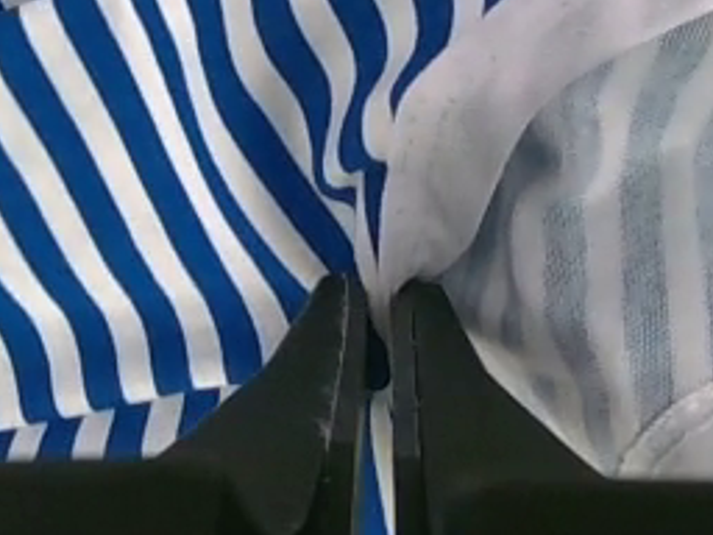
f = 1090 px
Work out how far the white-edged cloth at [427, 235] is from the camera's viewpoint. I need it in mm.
132 mm
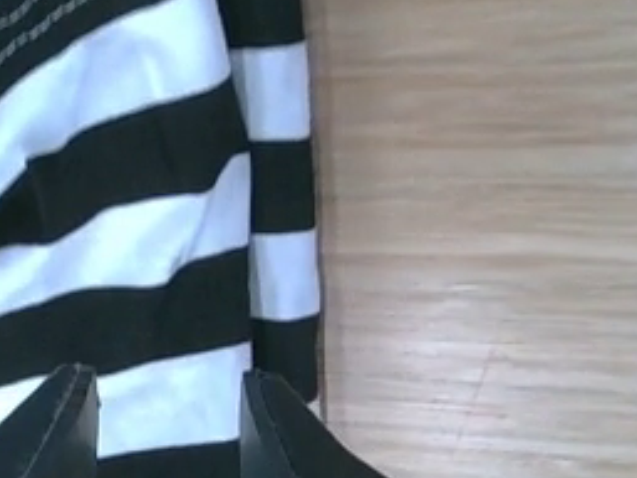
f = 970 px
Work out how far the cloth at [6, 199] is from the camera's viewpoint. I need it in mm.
202 mm
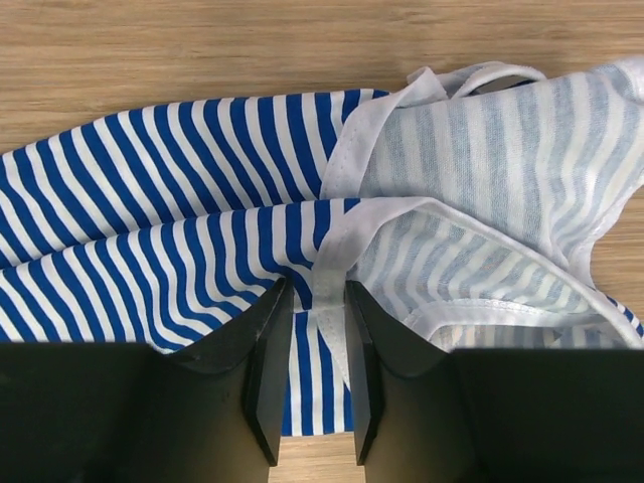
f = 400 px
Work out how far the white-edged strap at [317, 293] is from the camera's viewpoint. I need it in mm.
145 mm
